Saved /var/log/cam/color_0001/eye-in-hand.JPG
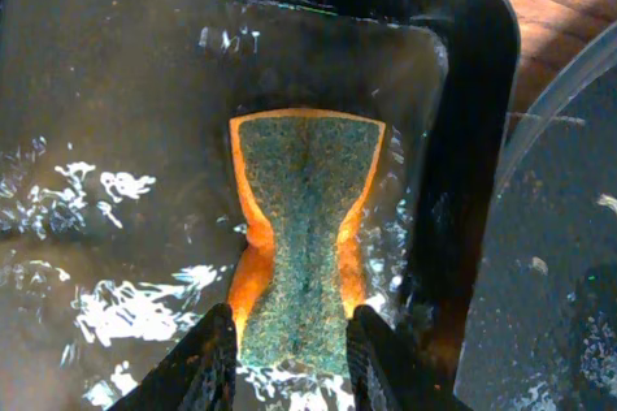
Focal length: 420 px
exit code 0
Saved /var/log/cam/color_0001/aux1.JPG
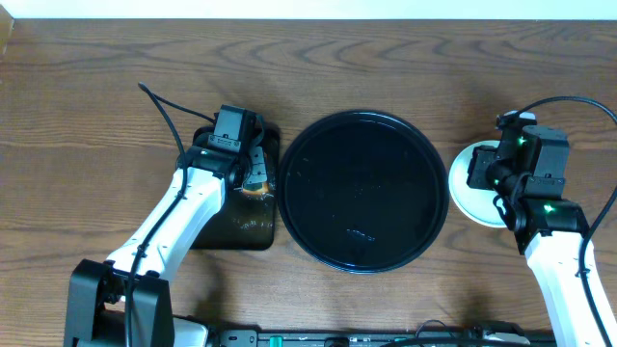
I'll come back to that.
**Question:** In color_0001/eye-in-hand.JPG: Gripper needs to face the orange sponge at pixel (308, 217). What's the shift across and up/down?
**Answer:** Right: 0.006 m / up: 0.002 m

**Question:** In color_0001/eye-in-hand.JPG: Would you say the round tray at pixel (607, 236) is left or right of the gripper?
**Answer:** Right

